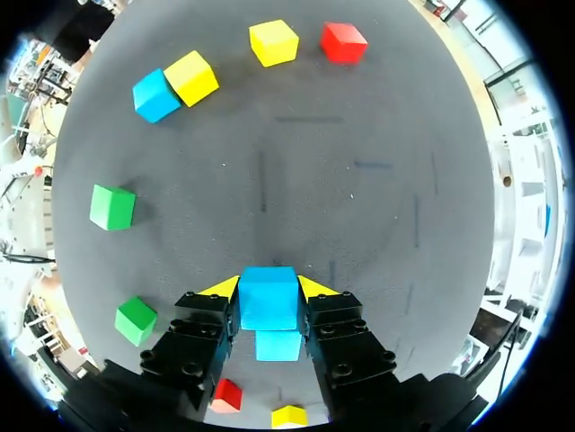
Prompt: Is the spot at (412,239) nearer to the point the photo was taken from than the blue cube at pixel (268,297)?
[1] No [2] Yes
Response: 1

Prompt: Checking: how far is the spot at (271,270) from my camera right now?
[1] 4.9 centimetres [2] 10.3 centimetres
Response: 2

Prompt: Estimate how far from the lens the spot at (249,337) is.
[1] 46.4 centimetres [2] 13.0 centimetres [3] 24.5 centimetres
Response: 2

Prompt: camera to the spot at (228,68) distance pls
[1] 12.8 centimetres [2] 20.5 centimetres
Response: 1

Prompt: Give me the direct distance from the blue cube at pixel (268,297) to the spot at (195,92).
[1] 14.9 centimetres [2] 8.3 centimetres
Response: 1

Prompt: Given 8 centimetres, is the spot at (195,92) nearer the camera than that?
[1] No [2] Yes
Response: 1

